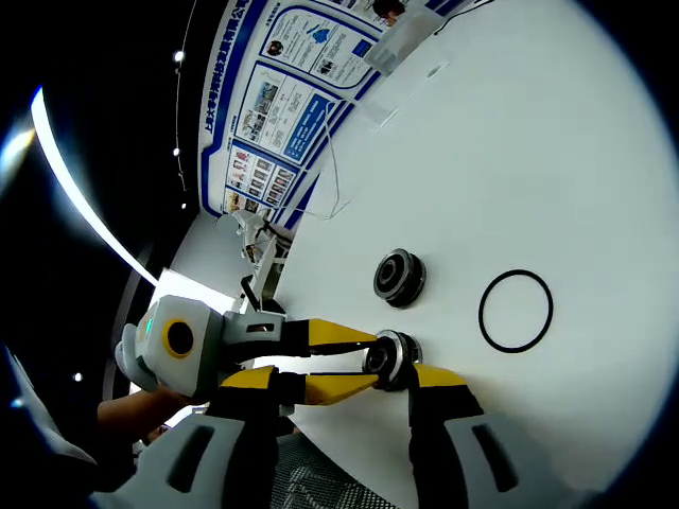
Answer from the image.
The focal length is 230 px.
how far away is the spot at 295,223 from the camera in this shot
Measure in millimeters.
3908 millimeters

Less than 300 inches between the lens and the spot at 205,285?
yep

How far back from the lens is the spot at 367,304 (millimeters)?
218 millimeters

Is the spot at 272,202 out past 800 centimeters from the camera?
nope

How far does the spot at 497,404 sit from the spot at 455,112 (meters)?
0.287 meters

